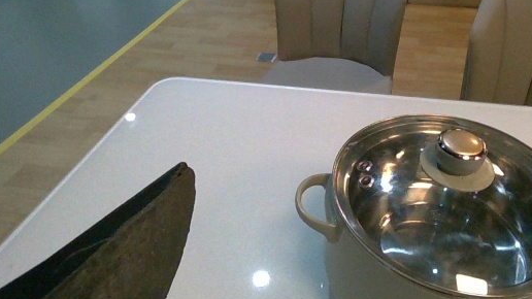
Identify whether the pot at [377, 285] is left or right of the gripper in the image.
right
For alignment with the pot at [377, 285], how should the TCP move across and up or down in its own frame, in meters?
0.034m to the right, 0.235m down
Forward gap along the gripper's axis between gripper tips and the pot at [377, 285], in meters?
0.137m
